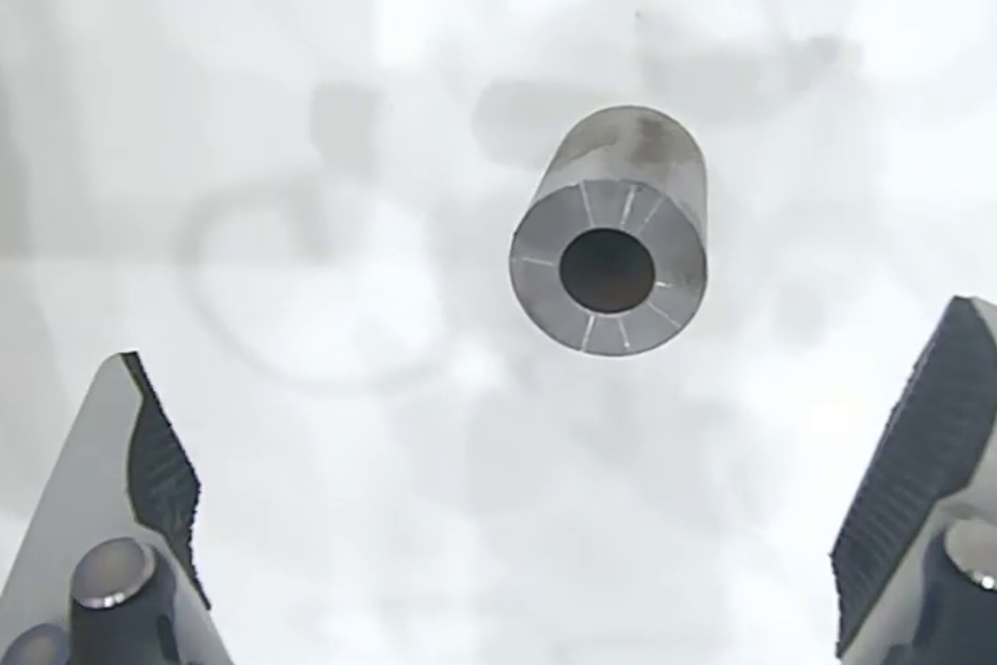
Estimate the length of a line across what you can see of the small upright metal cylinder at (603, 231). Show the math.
Actual size: about 3.6 cm
Endpoints: (516, 231), (704, 231)
Size in the image = 704 - 516 = 188 px
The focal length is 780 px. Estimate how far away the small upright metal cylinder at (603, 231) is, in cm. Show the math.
Depth = focal length * actual size / size in the image = 780 * 3.6 / 188 = 14.9 cm
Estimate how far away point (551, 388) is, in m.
0.230
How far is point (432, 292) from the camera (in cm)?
22.0
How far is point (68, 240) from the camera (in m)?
0.233
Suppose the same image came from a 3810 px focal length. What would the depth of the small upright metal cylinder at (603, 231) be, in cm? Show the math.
Depth = focal length * actual size / size in the image = 3810 * 3.6 / 188 = 73.0 cm
